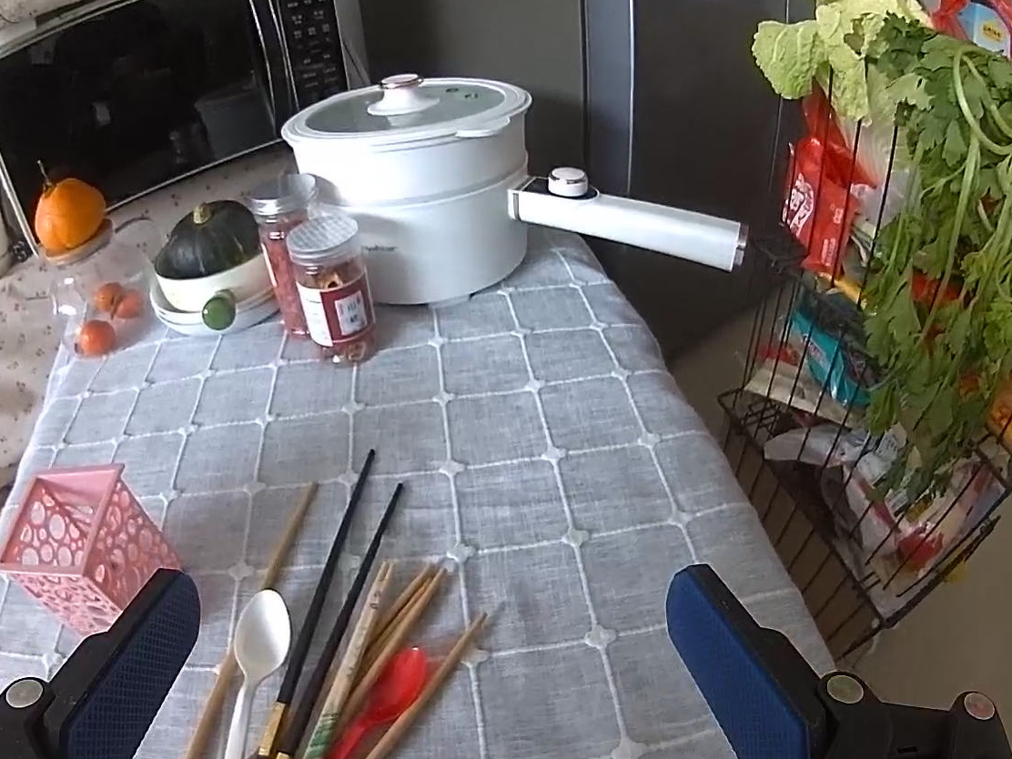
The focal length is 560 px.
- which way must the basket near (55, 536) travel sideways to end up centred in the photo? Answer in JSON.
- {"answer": "right"}
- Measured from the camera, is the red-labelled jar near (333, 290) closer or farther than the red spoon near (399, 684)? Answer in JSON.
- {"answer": "farther"}
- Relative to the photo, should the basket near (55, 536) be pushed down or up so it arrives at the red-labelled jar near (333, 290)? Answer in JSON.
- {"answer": "up"}
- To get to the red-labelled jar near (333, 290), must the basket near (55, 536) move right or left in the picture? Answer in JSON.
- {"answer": "right"}
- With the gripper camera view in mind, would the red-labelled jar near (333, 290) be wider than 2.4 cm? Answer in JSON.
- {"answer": true}
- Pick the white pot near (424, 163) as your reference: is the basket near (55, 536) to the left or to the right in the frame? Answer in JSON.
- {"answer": "left"}
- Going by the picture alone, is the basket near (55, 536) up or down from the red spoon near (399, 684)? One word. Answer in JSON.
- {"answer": "up"}
